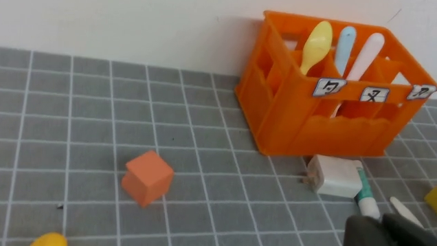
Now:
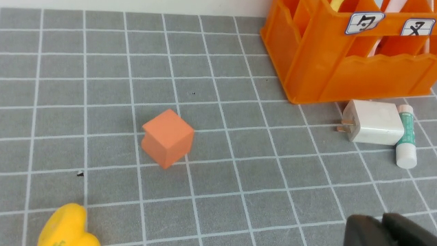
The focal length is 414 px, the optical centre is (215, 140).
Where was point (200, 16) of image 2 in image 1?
[180, 70]
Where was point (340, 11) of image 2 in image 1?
[308, 75]
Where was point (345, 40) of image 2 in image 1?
[312, 101]
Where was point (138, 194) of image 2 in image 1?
[116, 229]
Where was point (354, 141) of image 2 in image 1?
[318, 192]
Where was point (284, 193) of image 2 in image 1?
[254, 236]
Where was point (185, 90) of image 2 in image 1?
[164, 135]
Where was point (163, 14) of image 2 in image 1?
[146, 66]
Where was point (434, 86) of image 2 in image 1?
[387, 149]
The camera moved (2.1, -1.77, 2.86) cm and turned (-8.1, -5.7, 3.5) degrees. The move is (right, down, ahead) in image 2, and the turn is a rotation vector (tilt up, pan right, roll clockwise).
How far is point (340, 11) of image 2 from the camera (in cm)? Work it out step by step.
Match in image 1: (308, 75)
Lens distortion: small
Corrected for the turn = (308, 75) rotated by (8.1, 5.7, -3.5) degrees = (350, 3)
Parallax in x = 350 - 340 = 10 px
Pixels from centre = 350 - 215 = 135 px
Depth = (focal length · move right - pixels from centre · move ahead) / parallax = (414 · 2.1 - 135 · 2.86) / 10 = (869.4 - 386.1) / 10 = 483.3 / 10 = 48.3 cm
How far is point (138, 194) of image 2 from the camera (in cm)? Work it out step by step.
Match in image 1: (116, 229)
Lens distortion: small
Corrected for the turn = (116, 229) rotated by (8.1, 5.7, -3.5) degrees = (164, 173)
Parallax in x = 164 - 138 = 26 px
Pixels from centre = 164 - 215 = -51 px
Depth = (focal length · move right - pixels from centre · move ahead) / parallax = (414 · 2.1 - (-51) · 2.86) / 26 = (869.4 - (-145.86)) / 26 = 1015.26 / 26 = 39.0 cm
